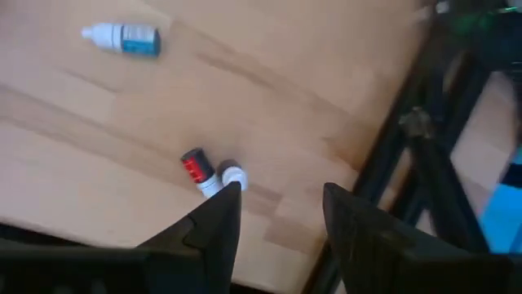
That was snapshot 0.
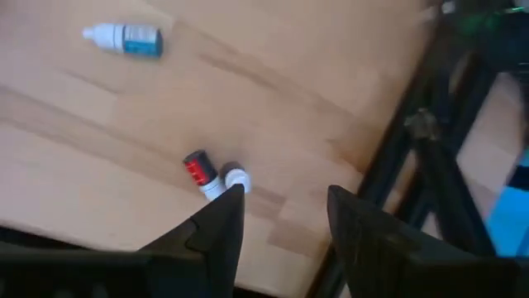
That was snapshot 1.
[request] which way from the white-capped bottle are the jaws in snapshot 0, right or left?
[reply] right
